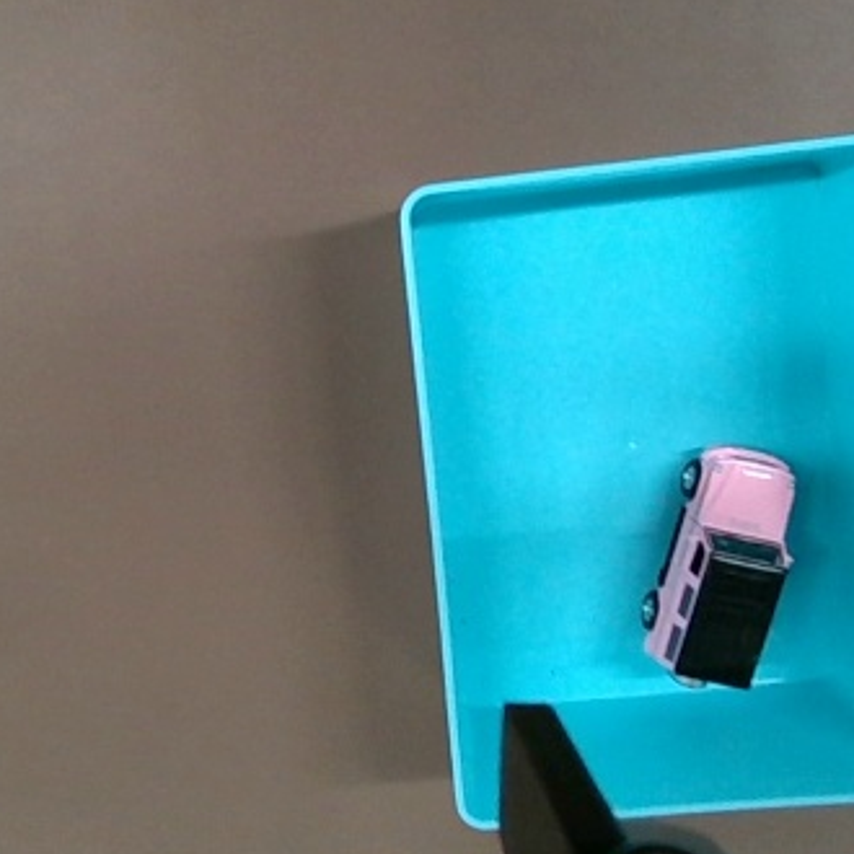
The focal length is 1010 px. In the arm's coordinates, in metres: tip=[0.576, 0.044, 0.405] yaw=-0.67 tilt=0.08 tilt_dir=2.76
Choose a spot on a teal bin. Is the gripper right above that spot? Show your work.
Teal bin: at (619, 317)
Going straight down, the gripper lands at: (314, 365)
Gap right in the image: about 0.170 m
Gap up in the image: about 0.026 m
Image right, in the arm's axes = (cos(yaw), sin(yaw)) = (cos(-0.67), sin(-0.67)) = (0.784, -0.621)
Image up, in the arm's axes = (-sin(yaw), cos(yaw)) = (0.621, 0.784)
Move = gap right * image right + gap up * image up = 0.170 * (0.784, -0.621) + 0.026 * (0.621, 0.784) = (0.149, -0.085) m
Target = tip + move = (0.576, 0.044) + (0.149, -0.085) = (0.725, -0.041) m
Distance to move = sqrt(0.149^2 + (-0.085)^2) = 0.172 m
Lined up (within 0.02 m)? 0.172 >= 0.02, so no
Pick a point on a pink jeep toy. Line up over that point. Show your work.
Pink jeep toy: at (705, 617)
Going straight down, the gripper lands at: (314, 365)
Gap right in the image: about 0.208 m
Gap up in the image: about -0.131 m
Image right, in the arm's axes = (cos(yaw), sin(yaw)) = (cos(-0.67), sin(-0.67)) = (0.784, -0.621)
Image up, in the arm's axes = (-sin(yaw), cos(yaw)) = (0.621, 0.784)
Move = gap right * image right + gap up * image up = 0.208 * (0.784, -0.621) + (-0.131) * (0.621, 0.784) = (0.082, -0.232) m
Target = tip + move = (0.576, 0.044) + (0.082, -0.232) = (0.658, -0.188) m
Distance to move = sqrt(0.082^2 + (-0.232)^2) = 0.246 m
Lined up before moving (within 0.02 m)? 0.246 >= 0.02, so no
